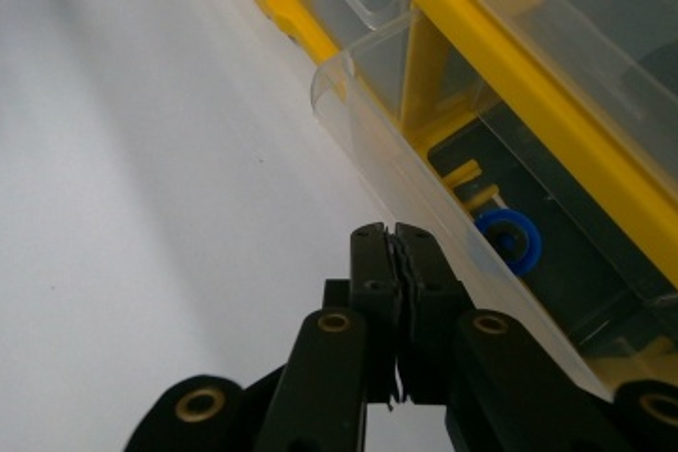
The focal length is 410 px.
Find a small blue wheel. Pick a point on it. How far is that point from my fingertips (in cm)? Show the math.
Where the fingertips would meet: pixel (380, 249), depth ≈ 11.2 cm
Small blue wheel: pixel (505, 226), depth ≈ 18.0 cm
Forward = object depth - fingertip depth = 18.0 - 11.2 = 6.8 cm
Right of the fingertips ≈ 6.1 cm
Down from the fingertips ≈ -0.6 cm
Straight-line distance = √(forward² + right² + down²) = √(6.8² + 6.1² + (-0.6)²) = 9.2 cm
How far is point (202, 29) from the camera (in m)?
0.262
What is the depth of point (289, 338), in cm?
19.5
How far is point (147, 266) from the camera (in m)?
0.212
